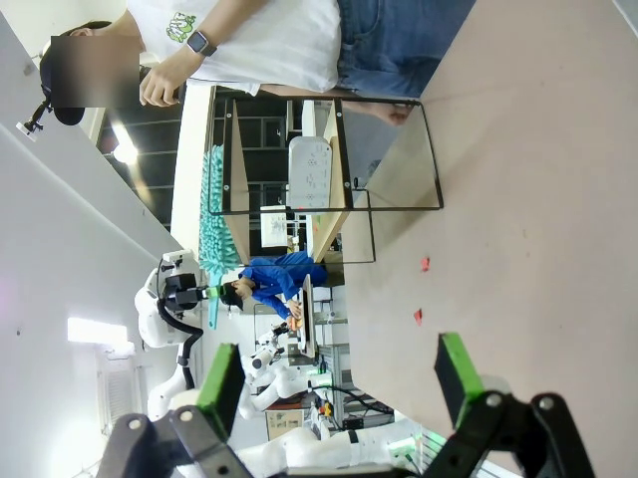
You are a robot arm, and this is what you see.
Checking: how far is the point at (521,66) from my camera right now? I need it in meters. 0.317 meters
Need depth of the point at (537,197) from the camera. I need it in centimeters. 32.3 centimeters
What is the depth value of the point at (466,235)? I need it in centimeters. 47.6 centimeters
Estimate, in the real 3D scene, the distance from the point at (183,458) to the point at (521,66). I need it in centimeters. 43.8 centimeters
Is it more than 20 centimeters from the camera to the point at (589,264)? yes
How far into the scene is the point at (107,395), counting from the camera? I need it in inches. 94.1 inches
